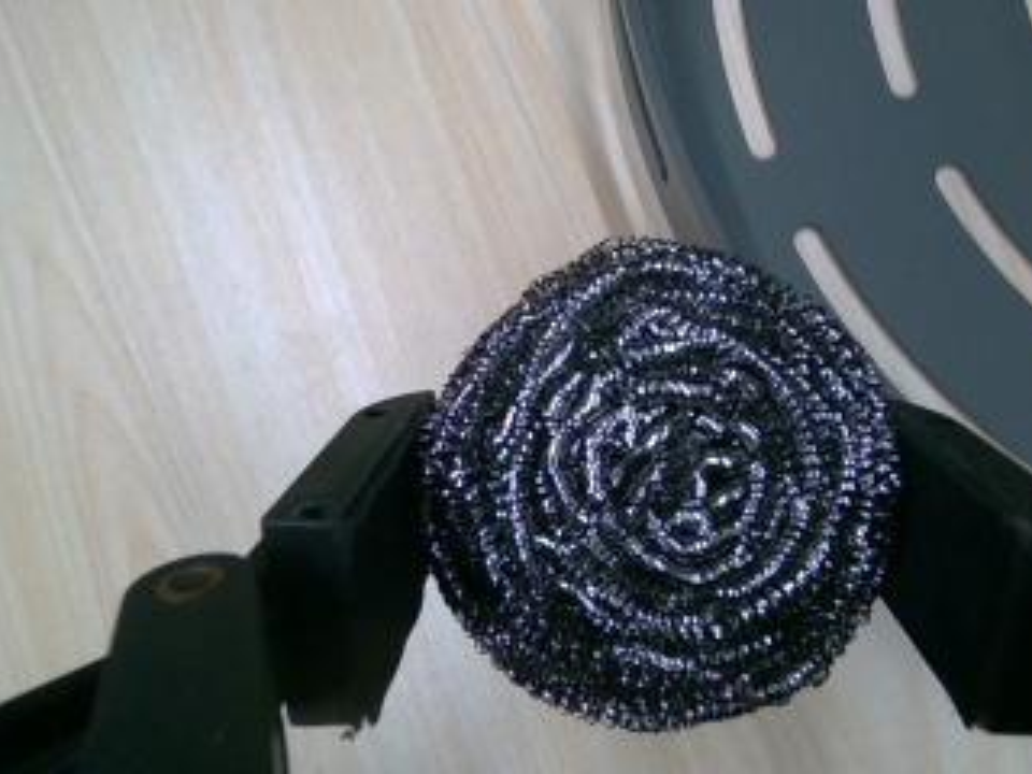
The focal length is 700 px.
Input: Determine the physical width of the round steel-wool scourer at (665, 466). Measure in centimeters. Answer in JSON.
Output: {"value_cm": 5.0}
